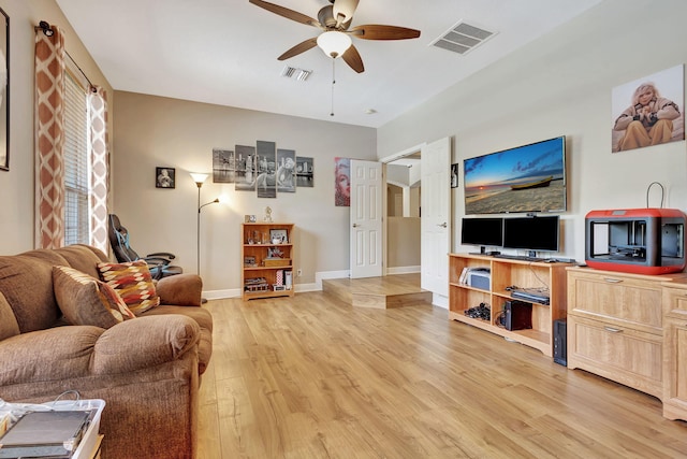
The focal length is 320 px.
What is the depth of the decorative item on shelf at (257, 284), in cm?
494.9
